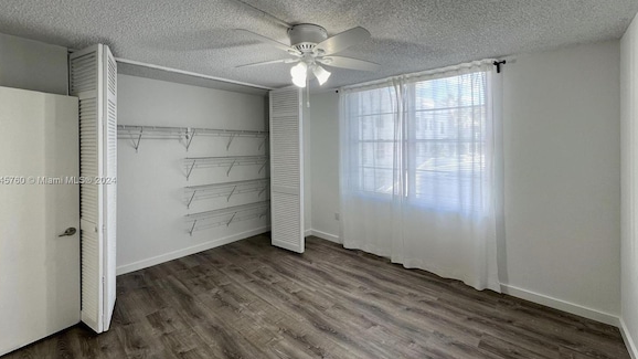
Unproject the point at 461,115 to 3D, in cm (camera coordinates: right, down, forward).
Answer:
(158, -71, 320)

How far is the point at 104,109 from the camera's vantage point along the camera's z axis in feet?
8.11

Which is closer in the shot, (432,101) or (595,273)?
(595,273)

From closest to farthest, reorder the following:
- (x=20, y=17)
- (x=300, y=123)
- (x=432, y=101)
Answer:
(x=20, y=17), (x=432, y=101), (x=300, y=123)

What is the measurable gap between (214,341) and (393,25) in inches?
112

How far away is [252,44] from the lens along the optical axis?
2.62m

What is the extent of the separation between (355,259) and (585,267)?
2.45 metres

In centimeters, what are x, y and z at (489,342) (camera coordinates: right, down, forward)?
(135, 129, 227)

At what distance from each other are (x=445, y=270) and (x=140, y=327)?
3.19m

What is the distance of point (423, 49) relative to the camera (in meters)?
2.72

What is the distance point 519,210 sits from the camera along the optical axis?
9.60 ft

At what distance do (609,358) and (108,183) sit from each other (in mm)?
4131

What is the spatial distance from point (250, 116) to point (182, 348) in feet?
11.7

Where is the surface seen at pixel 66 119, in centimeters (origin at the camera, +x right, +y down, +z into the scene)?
(-209, -49, 251)

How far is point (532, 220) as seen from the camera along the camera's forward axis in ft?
9.34

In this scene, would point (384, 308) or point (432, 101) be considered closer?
point (384, 308)

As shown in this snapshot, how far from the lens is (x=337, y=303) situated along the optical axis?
2949 mm

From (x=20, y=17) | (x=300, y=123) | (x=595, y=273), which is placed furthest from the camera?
(x=300, y=123)

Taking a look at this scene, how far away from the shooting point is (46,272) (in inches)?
97.1

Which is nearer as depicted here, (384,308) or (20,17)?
(20,17)

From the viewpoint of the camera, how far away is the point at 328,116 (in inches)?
189

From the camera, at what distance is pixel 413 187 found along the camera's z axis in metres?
3.72

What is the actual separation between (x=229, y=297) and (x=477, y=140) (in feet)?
10.2
